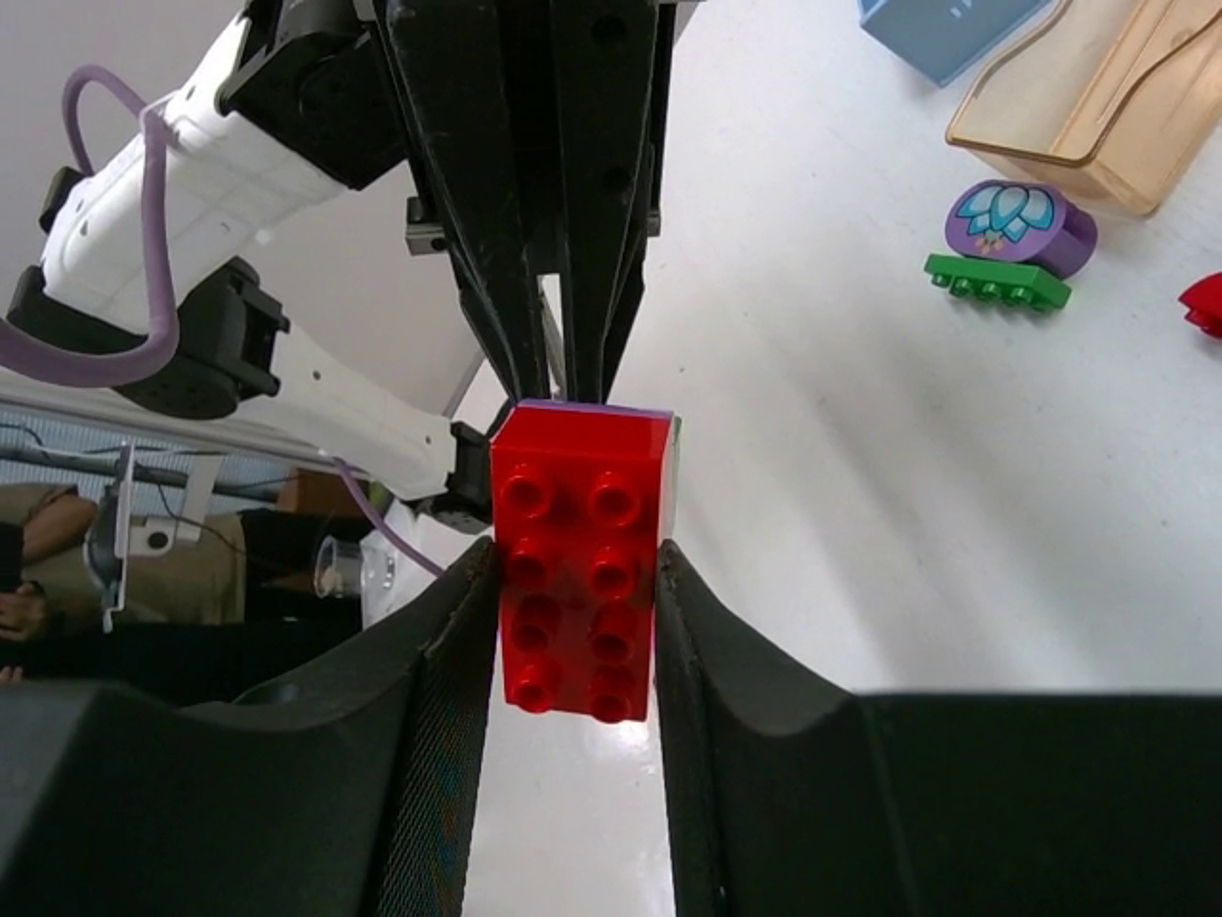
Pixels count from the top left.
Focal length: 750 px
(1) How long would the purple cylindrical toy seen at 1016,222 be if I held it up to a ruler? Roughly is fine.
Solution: 7 cm
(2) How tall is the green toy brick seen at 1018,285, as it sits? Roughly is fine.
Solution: 3 cm
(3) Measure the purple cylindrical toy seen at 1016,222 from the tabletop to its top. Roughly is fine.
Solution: 3 cm
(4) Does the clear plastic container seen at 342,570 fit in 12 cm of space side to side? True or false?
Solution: true
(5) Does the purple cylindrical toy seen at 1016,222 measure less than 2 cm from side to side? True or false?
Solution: false
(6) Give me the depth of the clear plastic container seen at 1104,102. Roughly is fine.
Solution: 36 cm
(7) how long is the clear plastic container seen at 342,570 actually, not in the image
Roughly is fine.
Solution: 11 cm
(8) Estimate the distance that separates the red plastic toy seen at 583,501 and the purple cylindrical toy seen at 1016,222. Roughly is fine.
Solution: 32 cm
